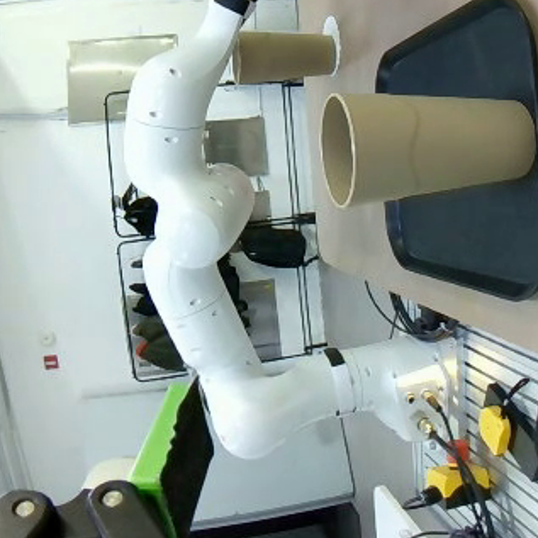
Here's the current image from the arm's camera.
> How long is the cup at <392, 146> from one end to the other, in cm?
Roughly 17.3 cm at its longest.
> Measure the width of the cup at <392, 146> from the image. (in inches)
That'd be about 2.8 in.
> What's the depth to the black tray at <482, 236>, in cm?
58.2 cm from the camera.
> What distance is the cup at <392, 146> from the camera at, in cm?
42.9 cm from the camera.
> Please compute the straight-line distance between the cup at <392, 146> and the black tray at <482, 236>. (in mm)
~193 mm
